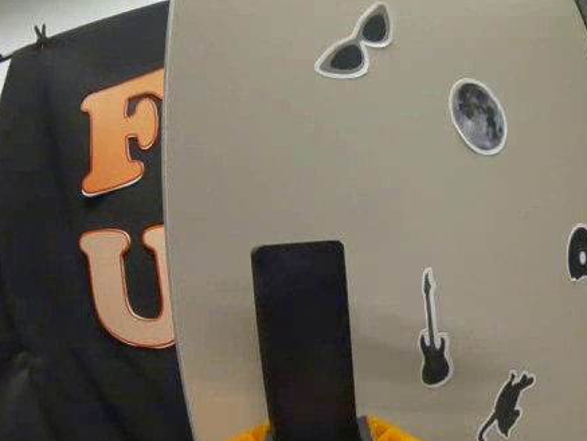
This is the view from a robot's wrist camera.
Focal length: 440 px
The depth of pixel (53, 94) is 98.4cm.
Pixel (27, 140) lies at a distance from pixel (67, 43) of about 33.0cm.
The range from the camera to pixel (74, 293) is 91.9cm.
